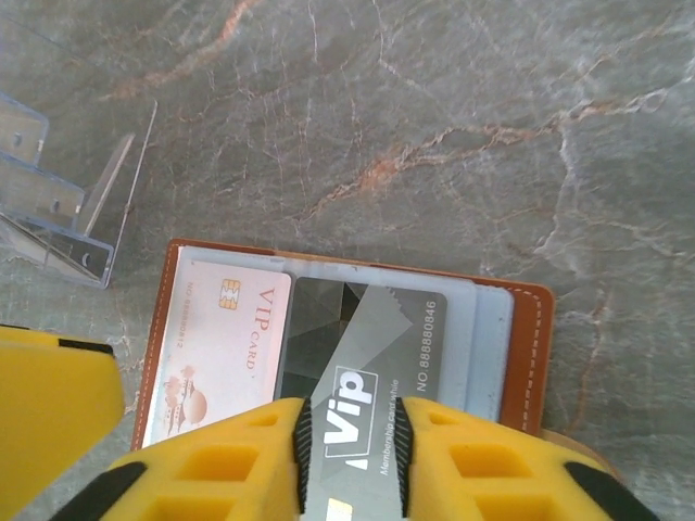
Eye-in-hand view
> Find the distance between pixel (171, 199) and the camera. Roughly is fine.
20 cm
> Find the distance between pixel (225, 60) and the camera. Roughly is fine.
20 cm
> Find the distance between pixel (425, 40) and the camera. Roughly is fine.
15 cm
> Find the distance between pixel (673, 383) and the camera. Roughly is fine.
11 cm
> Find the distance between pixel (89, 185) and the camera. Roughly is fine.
23 cm
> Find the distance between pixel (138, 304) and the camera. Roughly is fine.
20 cm
